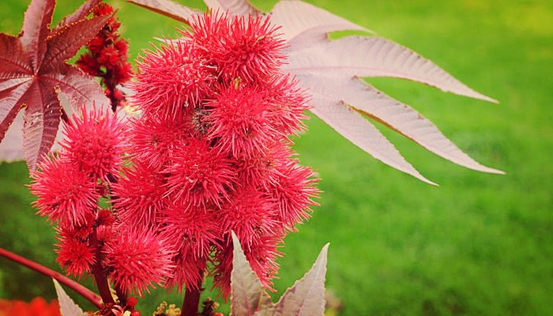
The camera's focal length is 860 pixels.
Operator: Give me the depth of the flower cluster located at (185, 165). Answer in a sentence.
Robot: I'd estimate 311 mm.
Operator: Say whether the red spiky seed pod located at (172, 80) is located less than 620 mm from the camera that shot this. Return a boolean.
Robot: true
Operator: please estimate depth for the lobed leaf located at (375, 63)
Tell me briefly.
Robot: About 428 mm from the camera.
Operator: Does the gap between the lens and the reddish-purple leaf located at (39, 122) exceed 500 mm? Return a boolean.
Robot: false
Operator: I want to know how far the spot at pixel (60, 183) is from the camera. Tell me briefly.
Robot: 303 mm, roughly.
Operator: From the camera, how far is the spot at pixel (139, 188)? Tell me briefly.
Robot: Close to 322 mm.
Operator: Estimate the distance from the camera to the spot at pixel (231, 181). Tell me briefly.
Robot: Depth: 324 mm.
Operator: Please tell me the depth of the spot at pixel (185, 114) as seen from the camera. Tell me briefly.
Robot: 323 mm from the camera.
